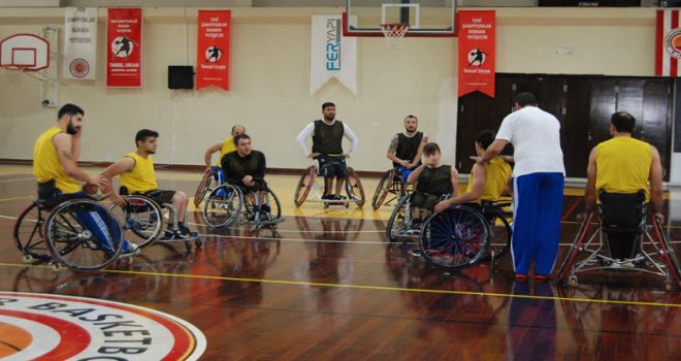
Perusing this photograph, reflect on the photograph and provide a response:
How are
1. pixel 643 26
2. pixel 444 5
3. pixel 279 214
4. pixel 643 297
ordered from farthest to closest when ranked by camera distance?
pixel 643 26
pixel 444 5
pixel 279 214
pixel 643 297

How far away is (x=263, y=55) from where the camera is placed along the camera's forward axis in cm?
1639

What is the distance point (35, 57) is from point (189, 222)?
30.5ft

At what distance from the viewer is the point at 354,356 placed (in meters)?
3.86

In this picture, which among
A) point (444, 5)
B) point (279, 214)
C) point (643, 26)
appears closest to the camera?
point (279, 214)

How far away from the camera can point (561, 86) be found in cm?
1550

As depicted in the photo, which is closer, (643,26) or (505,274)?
(505,274)

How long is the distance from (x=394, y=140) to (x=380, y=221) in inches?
53.9

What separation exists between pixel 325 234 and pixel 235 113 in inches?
348

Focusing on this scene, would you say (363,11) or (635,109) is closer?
(363,11)

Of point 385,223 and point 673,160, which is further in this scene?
point 673,160

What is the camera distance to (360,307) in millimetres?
4910

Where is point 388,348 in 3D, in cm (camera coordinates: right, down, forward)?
(22, 78, 402)

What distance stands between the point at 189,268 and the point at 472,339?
257cm

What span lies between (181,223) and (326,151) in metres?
3.74

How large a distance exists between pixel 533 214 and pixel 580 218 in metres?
0.37

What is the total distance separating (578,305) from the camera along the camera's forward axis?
500cm

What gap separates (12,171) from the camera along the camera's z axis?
51.0 feet

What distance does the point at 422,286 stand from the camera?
5582 millimetres

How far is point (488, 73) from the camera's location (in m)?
15.5

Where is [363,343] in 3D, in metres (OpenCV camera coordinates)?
(0.11, 0.77, 4.09)

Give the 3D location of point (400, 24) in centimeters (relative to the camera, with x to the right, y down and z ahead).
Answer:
(87, -225, 1242)

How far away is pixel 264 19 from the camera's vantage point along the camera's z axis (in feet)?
53.3
